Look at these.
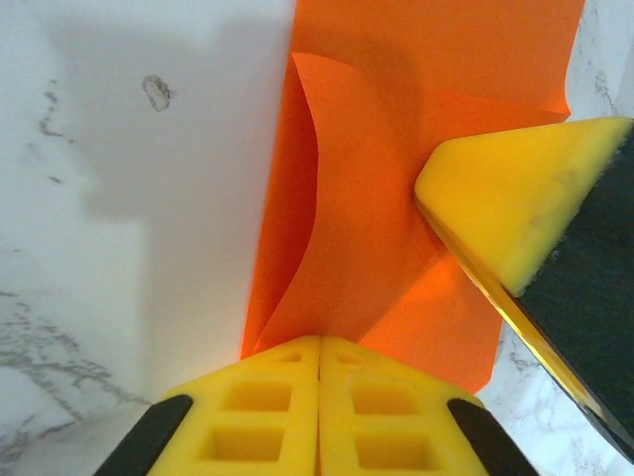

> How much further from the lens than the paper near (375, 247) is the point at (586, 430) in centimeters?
The point at (586, 430) sits 12.9 centimetres further back.
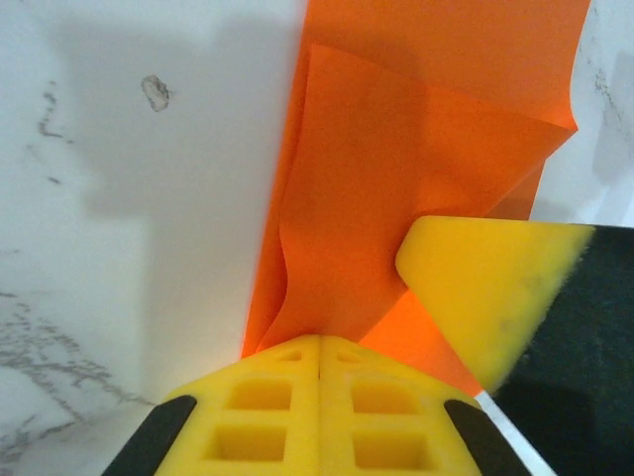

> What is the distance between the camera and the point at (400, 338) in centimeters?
It's roughly 10.7 centimetres from the lens.
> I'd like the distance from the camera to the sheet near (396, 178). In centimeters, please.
Around 9.0 centimetres.
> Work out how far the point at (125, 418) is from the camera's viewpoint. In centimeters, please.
7.2 centimetres.
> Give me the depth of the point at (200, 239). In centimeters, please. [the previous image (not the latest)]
Roughly 7.1 centimetres.
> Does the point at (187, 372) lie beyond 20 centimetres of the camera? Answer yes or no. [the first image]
no
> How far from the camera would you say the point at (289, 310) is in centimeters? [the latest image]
Somewhere near 8.4 centimetres.
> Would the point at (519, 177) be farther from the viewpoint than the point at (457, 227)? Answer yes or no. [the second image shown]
yes
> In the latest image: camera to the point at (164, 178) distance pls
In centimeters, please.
It's roughly 6.6 centimetres from the lens.
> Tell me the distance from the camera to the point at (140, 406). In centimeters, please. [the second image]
About 7.3 centimetres from the camera.
